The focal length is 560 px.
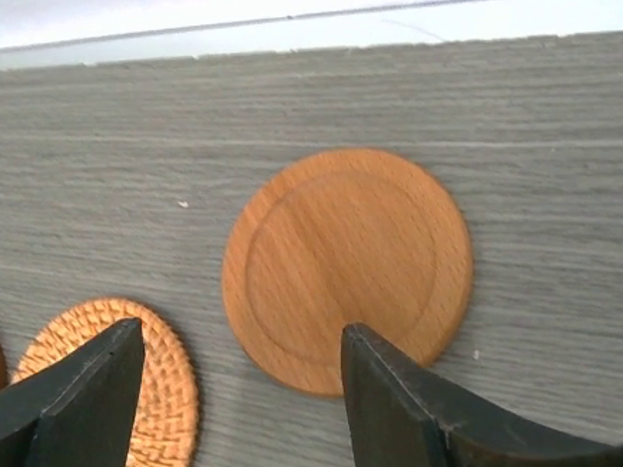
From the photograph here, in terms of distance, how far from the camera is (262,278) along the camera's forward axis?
0.21m

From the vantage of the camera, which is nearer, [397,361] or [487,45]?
[397,361]

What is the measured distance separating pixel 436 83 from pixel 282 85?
0.06 meters

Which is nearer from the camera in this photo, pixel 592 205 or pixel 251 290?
pixel 592 205

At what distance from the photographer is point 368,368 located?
0.11 metres

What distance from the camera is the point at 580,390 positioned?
168 millimetres

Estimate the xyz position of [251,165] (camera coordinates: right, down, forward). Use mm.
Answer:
(-25, -28, 230)

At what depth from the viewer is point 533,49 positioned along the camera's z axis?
0.20 metres

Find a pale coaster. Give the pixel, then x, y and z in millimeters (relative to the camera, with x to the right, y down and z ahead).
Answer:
[347, 270], at (12, 13, 198)

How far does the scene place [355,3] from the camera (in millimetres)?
237

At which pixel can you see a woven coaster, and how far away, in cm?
[168,403], 20.4 cm

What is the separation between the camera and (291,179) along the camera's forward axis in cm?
21.5

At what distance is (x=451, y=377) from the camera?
0.592 feet

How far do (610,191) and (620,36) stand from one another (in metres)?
0.05

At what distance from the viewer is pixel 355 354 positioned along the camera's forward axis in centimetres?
12.9

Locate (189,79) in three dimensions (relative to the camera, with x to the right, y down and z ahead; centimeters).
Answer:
(-5.6, -7.0, 25.5)

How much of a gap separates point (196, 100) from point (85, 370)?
0.17 metres

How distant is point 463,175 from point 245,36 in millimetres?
117

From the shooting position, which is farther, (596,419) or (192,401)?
(192,401)
